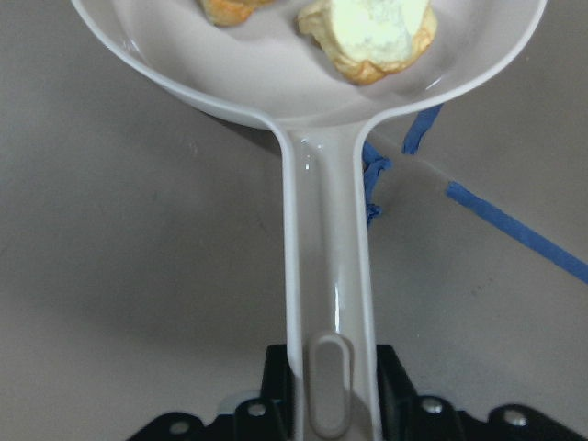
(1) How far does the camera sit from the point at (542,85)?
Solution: around 24.8 cm
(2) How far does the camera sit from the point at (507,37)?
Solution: around 19.9 cm
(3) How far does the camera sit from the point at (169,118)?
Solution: around 22.2 cm
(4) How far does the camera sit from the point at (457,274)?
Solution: around 23.9 cm
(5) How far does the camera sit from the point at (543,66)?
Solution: around 24.8 cm
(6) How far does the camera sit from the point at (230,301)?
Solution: around 22.4 cm
